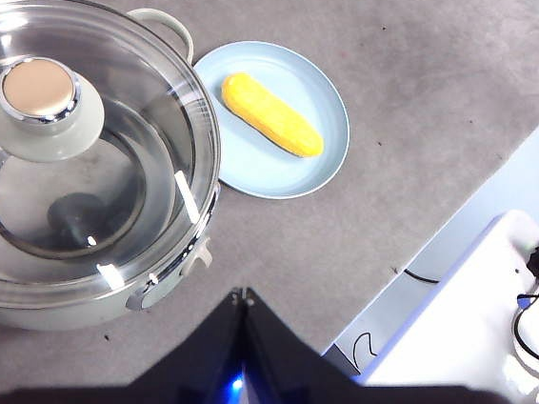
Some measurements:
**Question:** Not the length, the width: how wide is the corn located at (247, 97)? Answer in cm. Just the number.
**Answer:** 4.2

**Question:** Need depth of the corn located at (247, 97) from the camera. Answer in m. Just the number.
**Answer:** 0.477

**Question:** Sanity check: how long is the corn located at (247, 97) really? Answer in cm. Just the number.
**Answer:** 13.5

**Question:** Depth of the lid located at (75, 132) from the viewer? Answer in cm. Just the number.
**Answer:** 27.2

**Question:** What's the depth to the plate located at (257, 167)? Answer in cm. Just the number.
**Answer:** 48.6

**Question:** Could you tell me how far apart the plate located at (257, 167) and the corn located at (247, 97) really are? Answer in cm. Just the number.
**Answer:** 7.7

